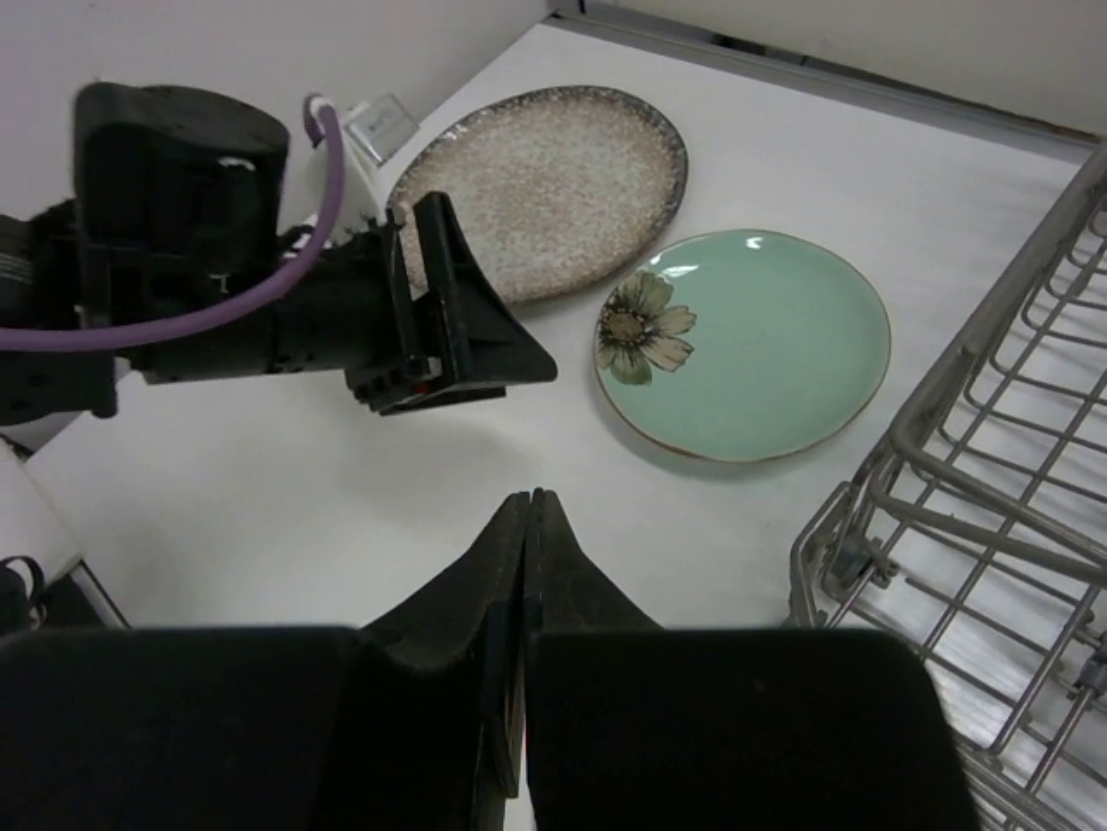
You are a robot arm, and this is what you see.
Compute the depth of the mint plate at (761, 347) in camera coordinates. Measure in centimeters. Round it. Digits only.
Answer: 47
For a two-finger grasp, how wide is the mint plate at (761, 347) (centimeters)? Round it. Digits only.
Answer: 19
